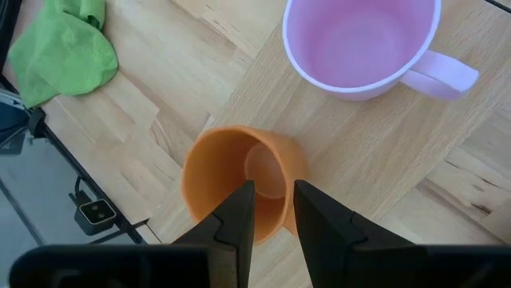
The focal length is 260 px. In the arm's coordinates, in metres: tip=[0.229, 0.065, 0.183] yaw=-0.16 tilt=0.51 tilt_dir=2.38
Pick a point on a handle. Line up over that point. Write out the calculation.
Handle: pixel (441, 77)
Where the gripper would land: (332, 153)
Gap right in the picture ≈ 0.068 m
Gap up in the picture ≈ 0.054 m
Picture right, in the arm's axes = (cos(yaw), sin(yaw)) = (cos(-0.16), sin(-0.16)) = (0.987, -0.159)
Picture up, in the arm's axes = (-sin(yaw), cos(yaw)) = (0.159, 0.987)
Move = gap right × picture right + gap up × picture up = 0.068 × (0.987, -0.159) + 0.054 × (0.159, 0.987) = (0.076, 0.042) m
Goal = tip + move = (0.229, 0.065) + (0.076, 0.042) = (0.305, 0.107) m
Length of the move = √(0.076² + 0.042²) = 0.087 m
Already lined up (within 0.02 m)? 0.087 ≥ 0.02, so no
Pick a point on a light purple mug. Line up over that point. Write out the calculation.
Light purple mug: pixel (357, 41)
Where the gripper would land: (332, 153)
Gap right in the picture ≈ 0.019 m
Gap up in the picture ≈ 0.099 m
Picture right, in the arm's axes = (cos(yaw), sin(yaw)) = (cos(-0.16), sin(-0.16)) = (0.987, -0.159)
Picture up, in the arm's axes = (-sin(yaw), cos(yaw)) = (0.159, 0.987)
Move = gap right × picture right + gap up × picture up = 0.019 × (0.987, -0.159) + 0.099 × (0.159, 0.987) = (0.034, 0.095) m
Goal = tip + move = (0.229, 0.065) + (0.034, 0.095) = (0.263, 0.160) m
Length of the move = √(0.034² + 0.095²) = 0.101 m
Already lined up (within 0.02 m)? 0.101 ≥ 0.02, so no
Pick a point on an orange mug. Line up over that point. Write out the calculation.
Orange mug: pixel (238, 154)
Where the gripper would land: (332, 153)
Gap right in the picture ≈ -0.086 m
Gap up in the picture ≈ -0.003 m
Picture right, in the arm's axes = (cos(yaw), sin(yaw)) = (cos(-0.16), sin(-0.16)) = (0.987, -0.159)
Picture up, in the arm's axes = (-sin(yaw), cos(yaw)) = (0.159, 0.987)
Move = gap right × picture right + gap up × picture up = -0.086 × (0.987, -0.159) + (-0.003) × (0.159, 0.987) = (-0.085, 0.011) m
Goal = tip + move = (0.229, 0.065) + (-0.085, 0.011) = (0.144, 0.076) m
Length of the move = √((-0.085)² + 0.011²) = 0.086 m
Already lined up (within 0.02 m)? 0.086 ≥ 0.02, so no
